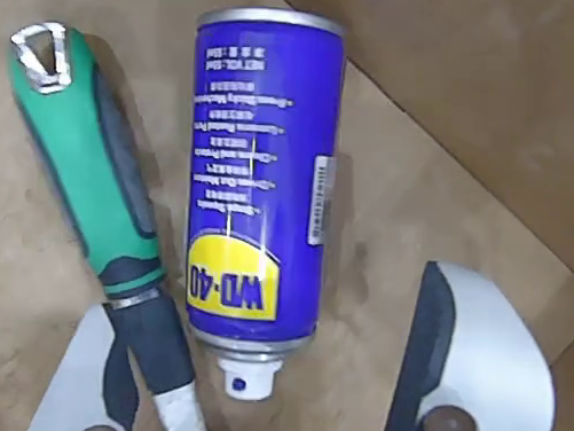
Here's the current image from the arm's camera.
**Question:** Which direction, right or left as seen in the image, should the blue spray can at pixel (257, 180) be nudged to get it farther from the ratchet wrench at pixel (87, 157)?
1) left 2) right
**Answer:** 2

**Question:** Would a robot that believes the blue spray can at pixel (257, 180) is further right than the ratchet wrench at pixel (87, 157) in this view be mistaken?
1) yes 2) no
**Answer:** 2

